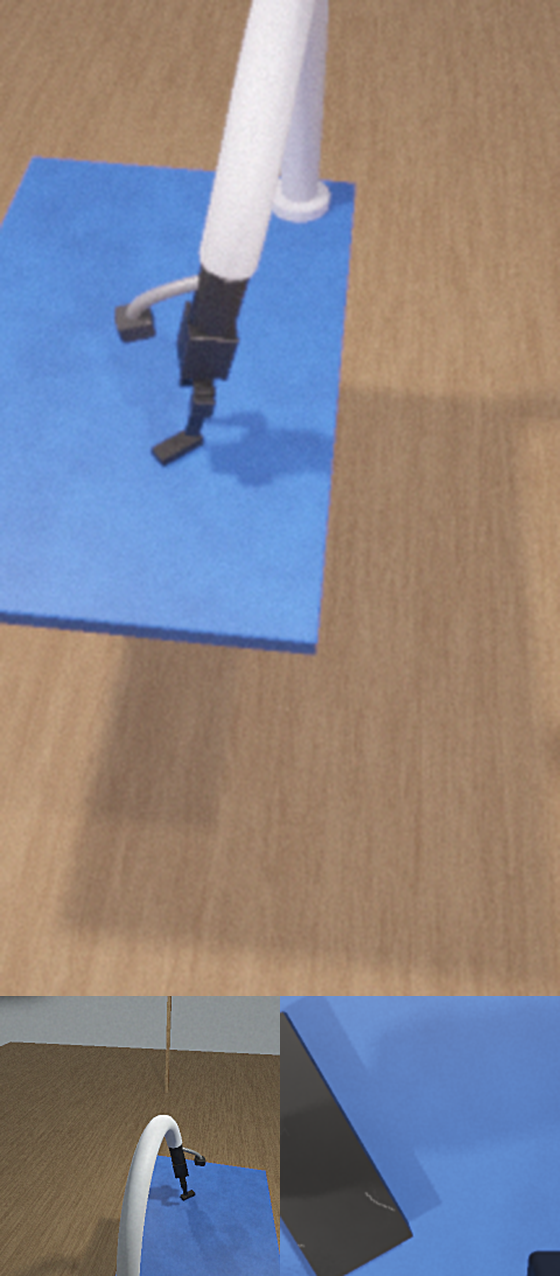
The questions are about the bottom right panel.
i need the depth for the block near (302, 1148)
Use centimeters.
Approximately 17 cm.
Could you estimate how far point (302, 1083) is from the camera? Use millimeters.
Point (302, 1083) sits about 168 mm away.
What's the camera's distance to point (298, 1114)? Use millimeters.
The camera is 168 mm from point (298, 1114).
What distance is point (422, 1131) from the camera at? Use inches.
Somewhere near 7 in.
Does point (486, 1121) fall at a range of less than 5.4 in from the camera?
no
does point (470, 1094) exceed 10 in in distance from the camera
no
